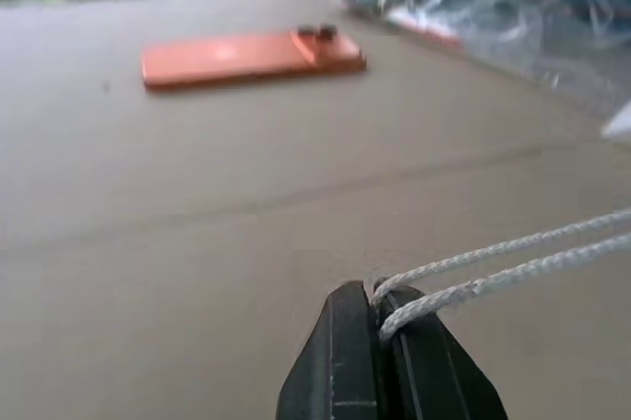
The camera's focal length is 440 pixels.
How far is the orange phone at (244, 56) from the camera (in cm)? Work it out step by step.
Physical span ≈ 17.8 cm
Opposite edges: (141, 65), (357, 47)
Apparent span = sqrt((357 - 141)^2 + (65 - 47)^2) = 217 px
Depth = focal length * physical span / apparent span = 440 * 17.8 / 217 = 36.1 cm
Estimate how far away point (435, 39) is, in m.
0.38
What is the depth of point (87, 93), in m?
0.35
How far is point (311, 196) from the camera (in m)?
0.24
